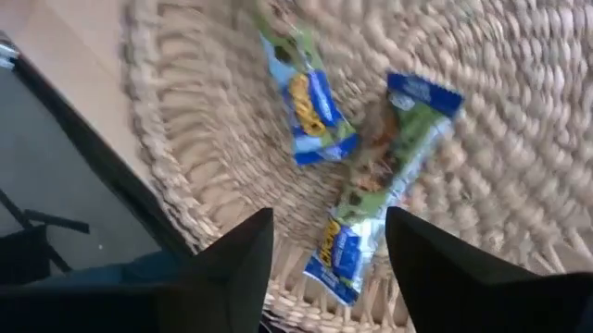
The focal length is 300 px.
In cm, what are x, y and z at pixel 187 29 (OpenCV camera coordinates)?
(-7.7, -9.3, 20.1)

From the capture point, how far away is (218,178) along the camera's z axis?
0.21m

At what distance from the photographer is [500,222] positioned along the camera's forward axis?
0.16 metres

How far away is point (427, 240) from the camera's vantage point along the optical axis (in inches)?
2.99

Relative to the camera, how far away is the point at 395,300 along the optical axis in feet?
0.63

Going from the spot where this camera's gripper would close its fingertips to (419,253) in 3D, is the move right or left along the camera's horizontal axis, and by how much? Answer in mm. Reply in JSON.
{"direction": "right", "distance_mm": 20}

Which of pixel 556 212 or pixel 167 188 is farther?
pixel 167 188

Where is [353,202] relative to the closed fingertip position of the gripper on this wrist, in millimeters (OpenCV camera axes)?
(18, 1, 60)

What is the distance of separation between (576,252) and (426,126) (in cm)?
10.4

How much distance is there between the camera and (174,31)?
204mm

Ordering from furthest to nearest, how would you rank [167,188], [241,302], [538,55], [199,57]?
[167,188], [199,57], [538,55], [241,302]

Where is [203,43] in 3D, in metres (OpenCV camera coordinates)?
(-0.066, -0.083, 0.200)

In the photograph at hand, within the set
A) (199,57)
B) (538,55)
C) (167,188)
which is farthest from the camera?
(167,188)

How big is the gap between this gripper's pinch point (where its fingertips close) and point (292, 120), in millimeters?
75

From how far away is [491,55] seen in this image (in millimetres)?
151

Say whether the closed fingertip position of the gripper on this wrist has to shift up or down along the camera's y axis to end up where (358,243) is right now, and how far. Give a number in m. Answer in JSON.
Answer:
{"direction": "down", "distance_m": 0.025}

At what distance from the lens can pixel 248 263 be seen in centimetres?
7.2

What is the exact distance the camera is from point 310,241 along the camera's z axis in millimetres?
203

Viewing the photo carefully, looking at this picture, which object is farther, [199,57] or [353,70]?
[199,57]

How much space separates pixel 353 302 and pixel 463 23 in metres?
0.17

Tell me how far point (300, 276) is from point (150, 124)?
155 mm

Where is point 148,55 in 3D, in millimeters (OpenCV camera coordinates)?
(-109, -79, 212)

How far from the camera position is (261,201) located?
20.8 centimetres

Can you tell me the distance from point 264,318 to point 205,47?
19.7 cm

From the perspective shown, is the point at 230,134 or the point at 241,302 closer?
the point at 241,302

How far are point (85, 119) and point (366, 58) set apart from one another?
0.23 m
